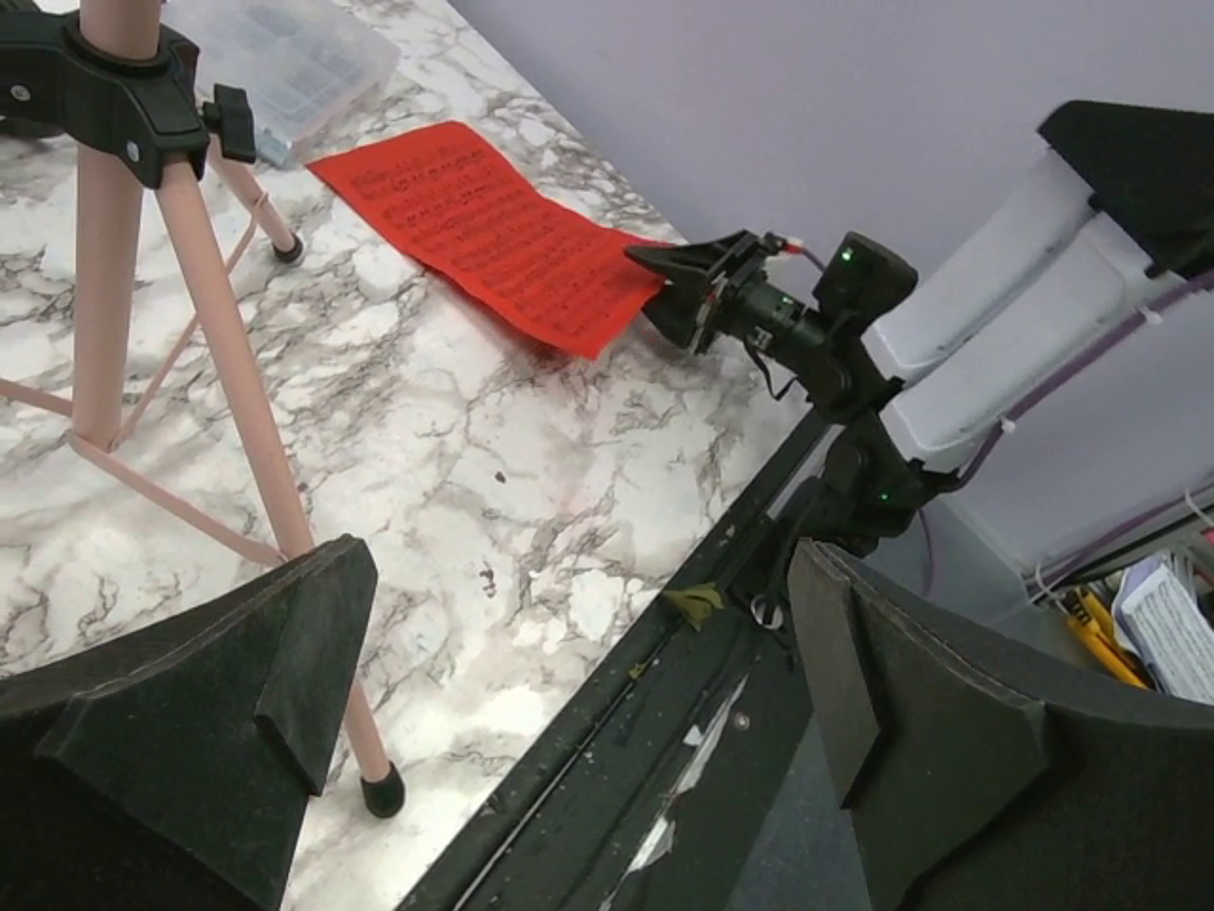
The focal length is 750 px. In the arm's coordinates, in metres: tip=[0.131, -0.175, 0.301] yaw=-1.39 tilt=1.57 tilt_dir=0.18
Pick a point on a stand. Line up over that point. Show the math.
Stand: pixel (103, 74)
Where the gripper would land: (293, 851)
Error right in the image ≈ -0.139 m
Error up in the image ≈ 0.140 m
Image right, in the arm's axes = (cos(yaw), sin(yaw)) = (cos(-1.39), sin(-1.39)) = (0.180, -0.984)
Image up, in the arm's axes = (-sin(yaw), cos(yaw)) = (0.984, 0.180)
Move = error right * image right + error up * image up = -0.139 * (0.180, -0.984) + 0.140 * (0.984, 0.180) = (0.113, 0.162) m
Target = tip + move = (0.131, -0.175) + (0.113, 0.162) = (0.244, -0.013) m
Distance to move = sqrt(0.113^2 + 0.162^2) = 0.198 m
Lined up before moving (within 0.02 m)? 0.198 >= 0.02, so no
